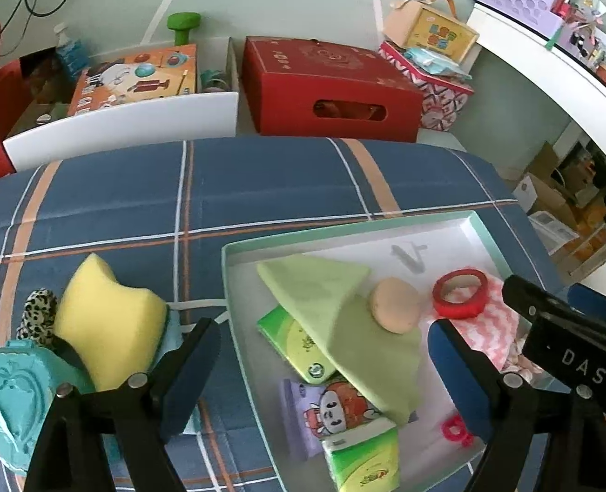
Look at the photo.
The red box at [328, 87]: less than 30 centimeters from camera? No
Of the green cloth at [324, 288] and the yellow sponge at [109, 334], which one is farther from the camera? green cloth
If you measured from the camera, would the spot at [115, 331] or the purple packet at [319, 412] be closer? spot at [115, 331]
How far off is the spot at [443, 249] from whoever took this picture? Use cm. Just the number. 29.6
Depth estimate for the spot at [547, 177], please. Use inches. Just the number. 43.0
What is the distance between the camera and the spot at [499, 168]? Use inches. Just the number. 47.5
